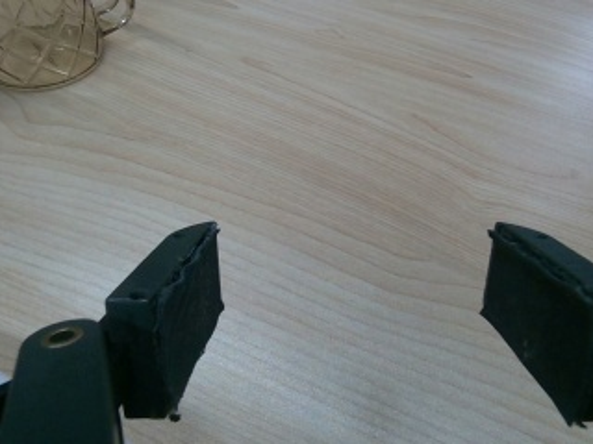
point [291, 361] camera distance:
157mm.
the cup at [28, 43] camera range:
223mm.
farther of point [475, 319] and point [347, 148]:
Point [347, 148].
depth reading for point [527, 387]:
152mm.
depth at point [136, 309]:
66mm.
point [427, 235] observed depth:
191mm.
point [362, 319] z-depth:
167mm.
